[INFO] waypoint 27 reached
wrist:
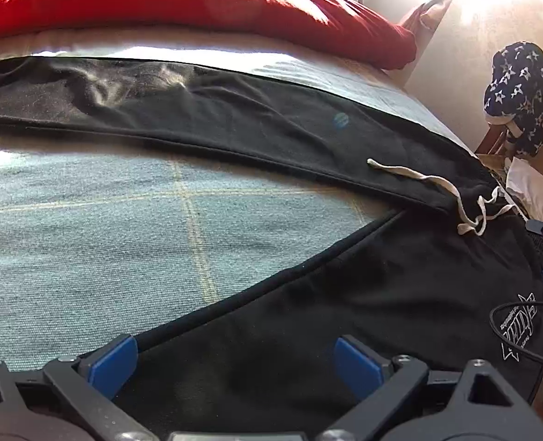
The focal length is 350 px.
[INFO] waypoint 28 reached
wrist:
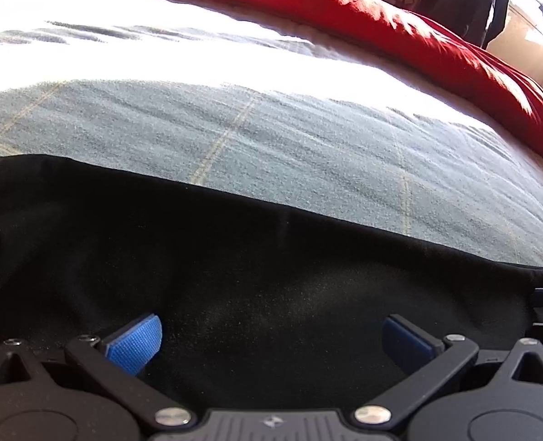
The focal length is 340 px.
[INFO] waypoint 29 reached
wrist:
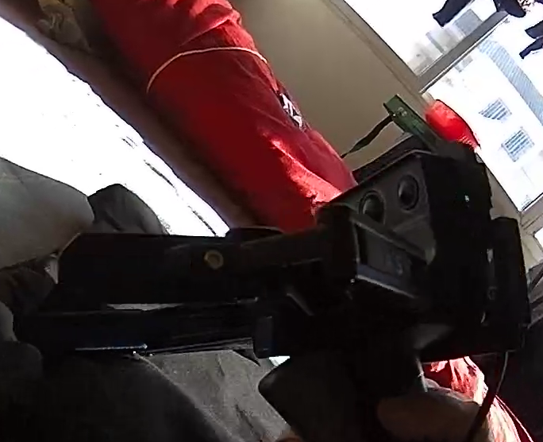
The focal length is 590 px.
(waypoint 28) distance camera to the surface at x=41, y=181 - 146mm
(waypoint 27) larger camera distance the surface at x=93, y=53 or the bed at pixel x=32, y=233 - the surface at x=93, y=53
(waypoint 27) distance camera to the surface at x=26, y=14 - 386mm
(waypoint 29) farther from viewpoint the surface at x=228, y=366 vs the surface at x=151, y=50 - the surface at x=151, y=50
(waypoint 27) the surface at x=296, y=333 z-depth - 206mm
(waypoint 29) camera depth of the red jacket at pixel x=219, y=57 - 875mm
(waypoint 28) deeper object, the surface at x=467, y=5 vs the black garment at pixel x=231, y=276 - the surface at x=467, y=5
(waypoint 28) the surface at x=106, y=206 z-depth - 161mm
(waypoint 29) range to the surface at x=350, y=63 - 2447mm
